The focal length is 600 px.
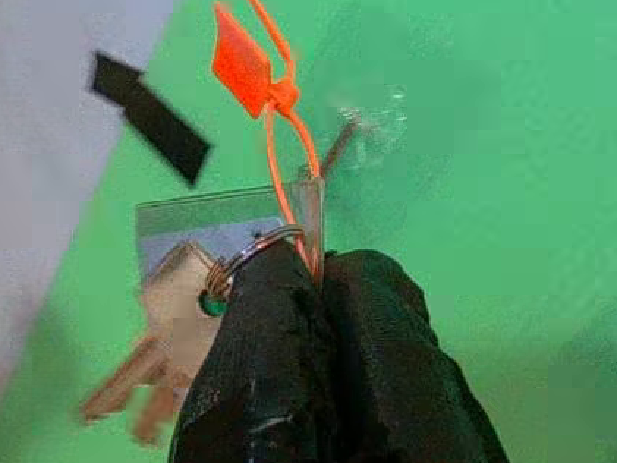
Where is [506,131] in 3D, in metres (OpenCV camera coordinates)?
(0.046, -0.024, 0.141)

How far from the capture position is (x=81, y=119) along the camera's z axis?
9.74 inches

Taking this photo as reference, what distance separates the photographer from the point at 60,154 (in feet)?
0.841

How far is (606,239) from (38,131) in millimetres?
240

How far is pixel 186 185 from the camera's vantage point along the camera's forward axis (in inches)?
8.01

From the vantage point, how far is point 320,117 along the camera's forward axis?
170mm

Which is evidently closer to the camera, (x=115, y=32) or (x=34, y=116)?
(x=115, y=32)

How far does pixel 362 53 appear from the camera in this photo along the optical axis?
0.535 feet

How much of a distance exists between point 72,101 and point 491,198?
18.9cm

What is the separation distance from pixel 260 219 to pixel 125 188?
121mm

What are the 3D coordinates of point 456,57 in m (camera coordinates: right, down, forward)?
(0.036, -0.043, 0.148)

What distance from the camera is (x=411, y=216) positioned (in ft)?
0.506

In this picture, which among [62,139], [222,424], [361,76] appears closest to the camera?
[222,424]

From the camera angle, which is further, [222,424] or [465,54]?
[465,54]

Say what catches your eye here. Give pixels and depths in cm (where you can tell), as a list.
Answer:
- hook (345,139): 16.5 cm
- orange zip tie (245,62)

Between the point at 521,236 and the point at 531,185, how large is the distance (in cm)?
1.2

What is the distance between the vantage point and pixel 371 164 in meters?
0.161

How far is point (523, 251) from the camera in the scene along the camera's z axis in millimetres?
139
